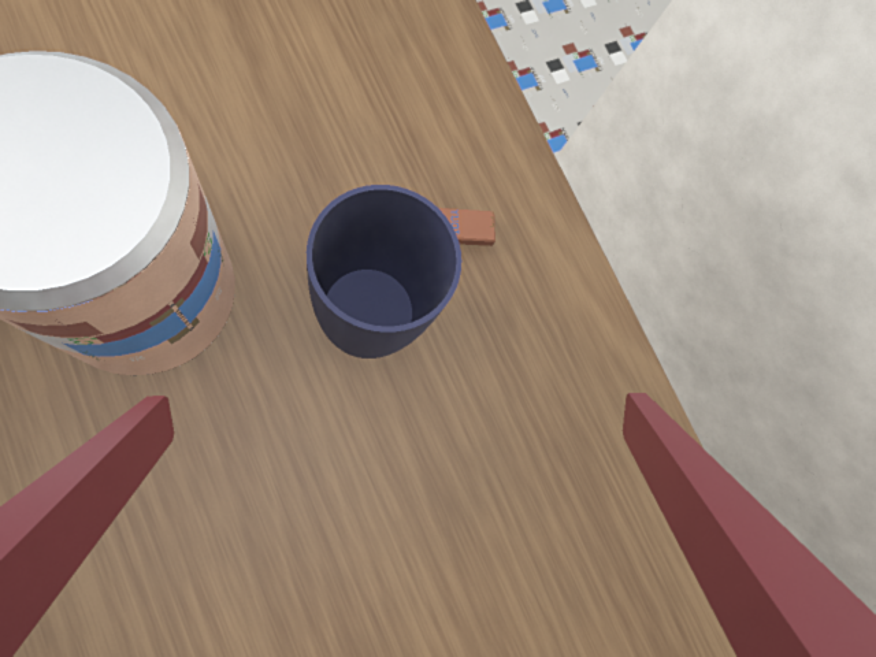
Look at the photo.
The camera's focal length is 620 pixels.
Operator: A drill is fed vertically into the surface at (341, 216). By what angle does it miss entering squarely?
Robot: approximately 89°
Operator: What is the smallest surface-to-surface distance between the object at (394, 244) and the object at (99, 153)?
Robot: approximately 3.2 centimeters
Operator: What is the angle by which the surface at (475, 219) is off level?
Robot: approximately 0°
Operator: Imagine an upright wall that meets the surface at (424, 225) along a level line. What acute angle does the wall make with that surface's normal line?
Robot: approximately 89°
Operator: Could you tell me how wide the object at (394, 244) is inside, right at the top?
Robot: approximately 4.8 centimeters
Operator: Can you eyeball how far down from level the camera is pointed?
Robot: approximately 73°
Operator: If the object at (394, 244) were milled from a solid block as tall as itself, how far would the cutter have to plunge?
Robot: approximately 7.1 centimeters
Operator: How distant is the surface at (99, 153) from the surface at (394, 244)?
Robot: approximately 11.6 centimeters
